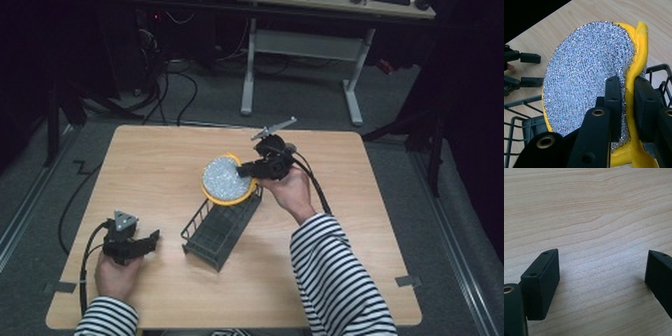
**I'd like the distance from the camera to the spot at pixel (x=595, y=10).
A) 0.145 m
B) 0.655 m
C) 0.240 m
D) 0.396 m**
D) 0.396 m

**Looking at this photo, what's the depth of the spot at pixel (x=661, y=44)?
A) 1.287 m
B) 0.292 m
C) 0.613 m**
B) 0.292 m

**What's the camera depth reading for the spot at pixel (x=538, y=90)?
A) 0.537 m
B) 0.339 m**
B) 0.339 m

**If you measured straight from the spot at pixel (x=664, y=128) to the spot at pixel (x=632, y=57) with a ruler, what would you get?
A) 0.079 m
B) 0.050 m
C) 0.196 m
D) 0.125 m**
B) 0.050 m

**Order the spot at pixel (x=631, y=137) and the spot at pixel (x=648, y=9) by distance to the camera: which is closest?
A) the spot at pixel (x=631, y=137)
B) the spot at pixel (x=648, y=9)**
A) the spot at pixel (x=631, y=137)

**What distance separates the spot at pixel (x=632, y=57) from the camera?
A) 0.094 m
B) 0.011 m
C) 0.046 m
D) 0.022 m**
A) 0.094 m

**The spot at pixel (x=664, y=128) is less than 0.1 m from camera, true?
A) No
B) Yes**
B) Yes

